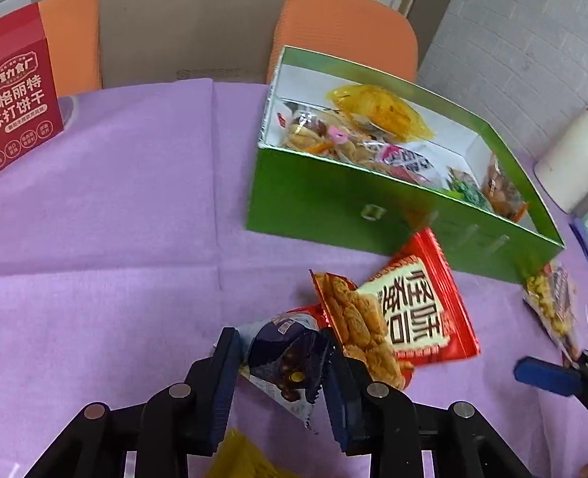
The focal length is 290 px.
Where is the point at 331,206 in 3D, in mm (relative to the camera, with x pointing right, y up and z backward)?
(22, 19, -167)

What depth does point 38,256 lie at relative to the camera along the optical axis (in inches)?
5.43

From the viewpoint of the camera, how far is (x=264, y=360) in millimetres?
107

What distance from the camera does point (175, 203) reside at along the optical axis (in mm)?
189

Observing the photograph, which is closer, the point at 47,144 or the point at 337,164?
the point at 337,164

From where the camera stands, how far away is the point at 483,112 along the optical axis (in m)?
0.67

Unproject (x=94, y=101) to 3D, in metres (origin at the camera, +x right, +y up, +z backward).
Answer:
(-0.226, 0.165, -0.252)

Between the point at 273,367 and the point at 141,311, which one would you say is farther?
the point at 141,311

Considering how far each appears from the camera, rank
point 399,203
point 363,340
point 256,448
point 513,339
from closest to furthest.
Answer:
point 256,448, point 363,340, point 399,203, point 513,339

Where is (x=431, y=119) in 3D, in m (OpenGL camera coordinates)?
(0.175, 0.153, -0.317)

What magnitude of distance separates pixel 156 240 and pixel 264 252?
0.229 ft

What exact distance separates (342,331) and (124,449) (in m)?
0.11

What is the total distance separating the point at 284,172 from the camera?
0.490 feet

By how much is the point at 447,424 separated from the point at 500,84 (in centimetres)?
90.9

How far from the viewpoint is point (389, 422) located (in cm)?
6.2

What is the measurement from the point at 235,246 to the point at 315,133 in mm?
113

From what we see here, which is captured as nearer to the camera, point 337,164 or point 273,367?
point 273,367

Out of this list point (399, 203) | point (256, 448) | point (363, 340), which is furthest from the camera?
point (399, 203)

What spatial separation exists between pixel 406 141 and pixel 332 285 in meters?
0.21

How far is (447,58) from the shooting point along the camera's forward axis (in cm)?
76.3

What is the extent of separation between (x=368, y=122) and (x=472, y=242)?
14.2 cm

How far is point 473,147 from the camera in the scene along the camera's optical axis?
333 mm

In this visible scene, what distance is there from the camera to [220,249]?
176mm
